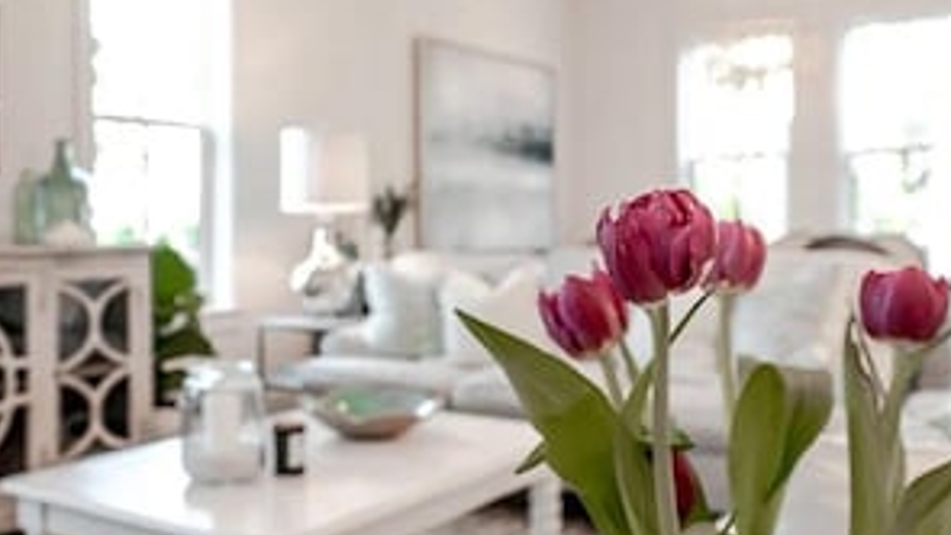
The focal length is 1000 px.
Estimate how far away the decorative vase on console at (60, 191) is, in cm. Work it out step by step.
Opposite edges: (58, 137), (70, 246)
Physical size ≈ 38.6 cm
Size in the image = √((70 − 58)² + (246 − 137)²) = 110 px
Distance from the camera = focal length × physical size ÷ size in the image = 1000 × 38.6 ÷ 110 = 350.9 cm
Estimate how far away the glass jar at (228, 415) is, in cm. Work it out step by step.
Opposite edges: (223, 361), (223, 484)
Physical size ≈ 25.5 cm
Size in the image = 484 − 361 = 123 px
Distance from the camera = focal length × physical size ÷ size in the image = 1000 × 25.5 ÷ 123 = 207.3 cm
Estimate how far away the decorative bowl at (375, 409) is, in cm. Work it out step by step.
Opposite edges: (311, 406), (439, 406)
Physical size ≈ 31.6 cm
Size in the image = 439 − 311 = 128 px
Distance from the camera = focal length × physical size ÷ size in the image = 1000 × 31.6 ÷ 128 = 246.9 cm
